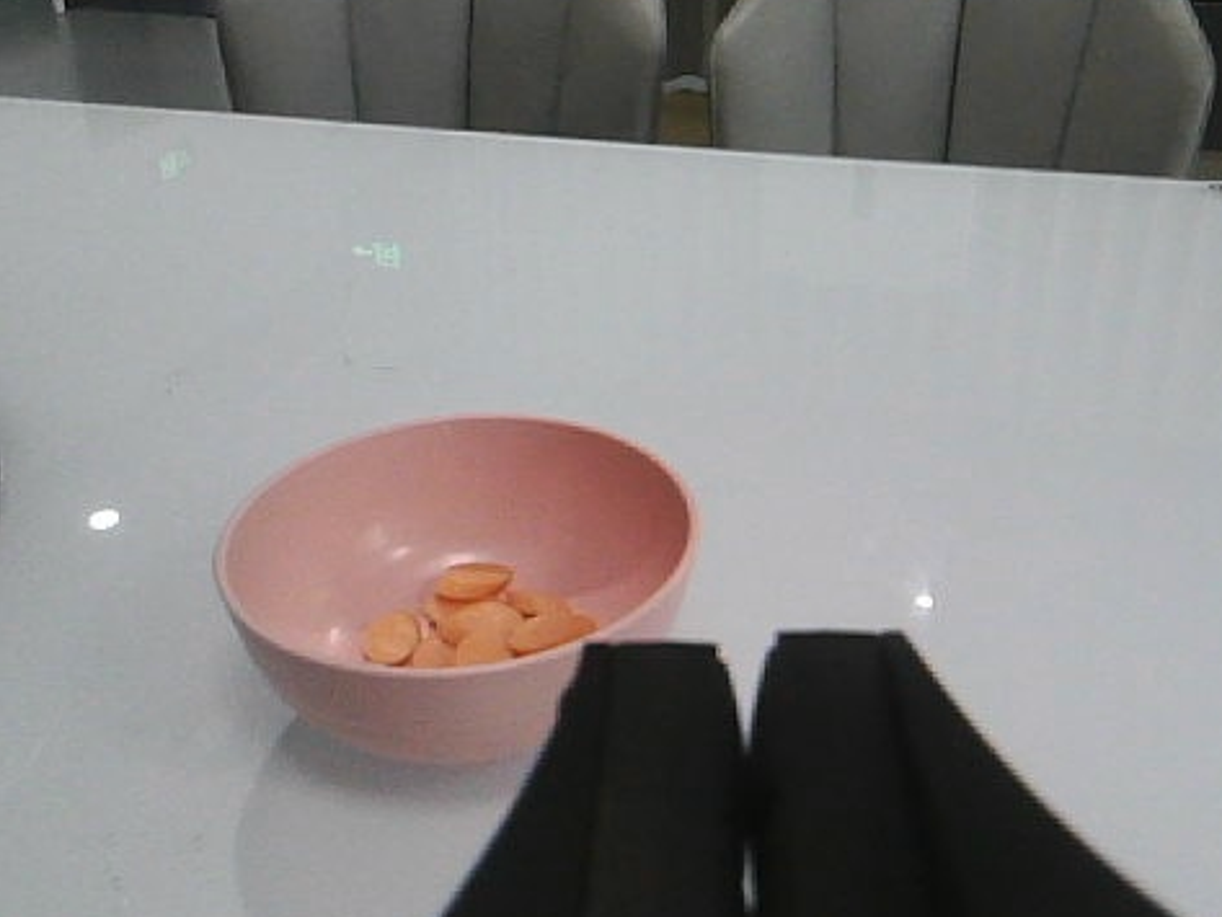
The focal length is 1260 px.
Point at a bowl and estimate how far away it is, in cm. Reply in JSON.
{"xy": [347, 538], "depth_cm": 40.1}
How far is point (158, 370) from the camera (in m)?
0.575
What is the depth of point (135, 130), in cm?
90.4
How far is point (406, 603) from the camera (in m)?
0.405
